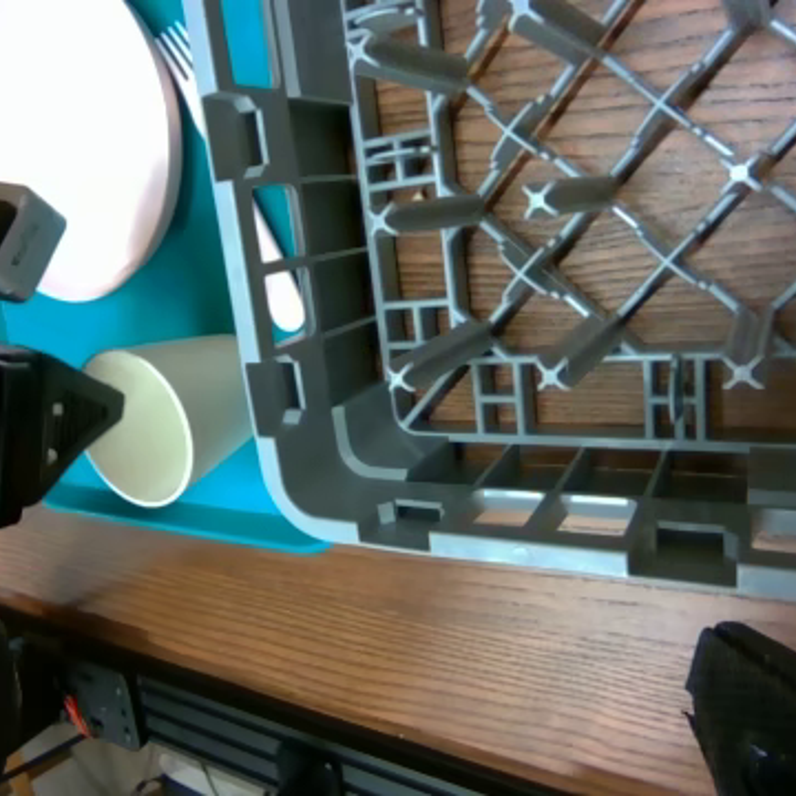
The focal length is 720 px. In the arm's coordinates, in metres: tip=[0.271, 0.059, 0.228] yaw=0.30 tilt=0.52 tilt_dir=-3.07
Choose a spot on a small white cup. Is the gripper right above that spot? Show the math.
Small white cup: pixel (180, 430)
Spot straight below the gripper: (638, 329)
Offset right in the picture ≈ -0.175 m
Offset up in the picture ≈ -0.052 m
Picture right, in the arm's axes = (cos(yaw), sin(yaw)) = (cos(0.30), sin(0.30)) = (0.955, 0.296)
Picture up, in the arm's axes = (-sin(yaw), cos(yaw)) = (-0.296, 0.955)
Move = offset right × picture right + offset up × picture up = -0.175 × (0.955, 0.296) + (-0.052) × (-0.296, 0.955) = (-0.152, -0.101) m
New position = tip + move = (0.271, 0.059) + (-0.152, -0.101) = (0.119, -0.042) m
Length of the move = √((-0.152)² + (-0.101)²) = 0.182 m
Lined up (within 0.02 m)? 0.182 ≥ 0.02, so no
